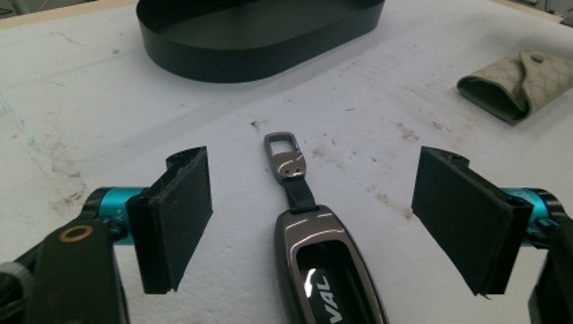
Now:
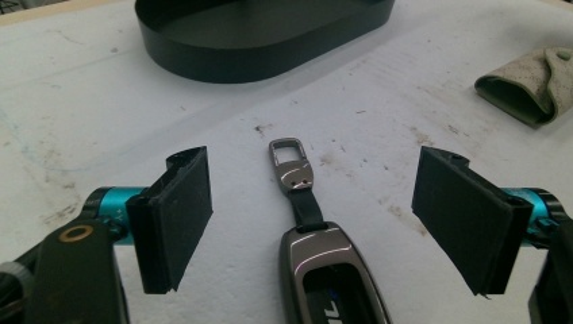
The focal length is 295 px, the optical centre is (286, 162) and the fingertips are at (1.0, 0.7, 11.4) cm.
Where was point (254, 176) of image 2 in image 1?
[250, 166]
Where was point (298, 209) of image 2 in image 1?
[292, 195]
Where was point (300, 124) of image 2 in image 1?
[293, 120]
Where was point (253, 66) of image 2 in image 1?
[249, 67]
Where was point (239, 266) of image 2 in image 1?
[237, 248]
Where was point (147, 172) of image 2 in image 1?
[149, 162]
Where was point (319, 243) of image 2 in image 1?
[312, 226]
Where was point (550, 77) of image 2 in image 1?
[525, 78]
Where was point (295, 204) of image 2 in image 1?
[289, 191]
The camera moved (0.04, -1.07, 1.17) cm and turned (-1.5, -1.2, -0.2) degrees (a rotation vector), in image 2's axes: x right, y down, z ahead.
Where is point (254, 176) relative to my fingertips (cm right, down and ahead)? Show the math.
Same point in image 1: (250, 166)
Lens distortion: small
With the camera's turn undone = (250, 166) rotated by (1.5, 1.2, 0.2) degrees = (256, 158)
Shift in y = 158 − 176 = -18 px
Pixels from centre = 158 − 162 = -4 px
Depth = (focal length × move down − pixels from centre × move ahead) ÷ shift = (295 × (-1.07) − (-4) × 1.17) ÷ (-18) = (-315.65 − (-4.68)) ÷ (-18) = -310.97 ÷ (-18) = 17.3 cm
Right of the camera = (x − centre x) × depth ÷ focal length = (254 − 286) × 17.3 ÷ 295 = -1.9 cm
Down from the camera = (y − centre y) × depth ÷ focal length = (176 − 162) × 17.3 ÷ 295 = 0.8 cm
From the fingertips = (right, down, depth) − fingertips = (-1.9, 0.8, 17.3) − (1.0, 0.7, 11.4) = (-2.9, 0.1, 5.9) cm
Between the fingers? no
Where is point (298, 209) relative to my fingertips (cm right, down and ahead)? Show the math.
Same point in image 1: (292, 195)
Lens distortion: small
With the camera's turn undone = (292, 195) rotated by (1.5, 1.2, 0.2) degrees = (298, 187)
Shift in y = 187 − 209 = -22 px
Pixels from centre = 187 − 162 = 25 px
Depth = (focal length × move down − pixels from centre × move ahead) ÷ shift = (295 × (-1.07) − 25 × 1.17) ÷ (-22) = (-315.65 − 29.25) ÷ (-22) = -344.9 ÷ (-22) = 15.7 cm
Right of the camera = (x − centre x) × depth ÷ focal length = (298 − 286) × 15.7 ÷ 295 = 0.6 cm
Down from the camera = (y − centre y) × depth ÷ focal length = (209 − 162) × 15.7 ÷ 295 = 2.5 cm
From the fingertips = (right, down, depth) − fingertips = (0.6, 2.5, 15.7) − (1.0, 0.7, 11.4) = (-0.4, 1.8, 4.3) cm
Between the fingers? no
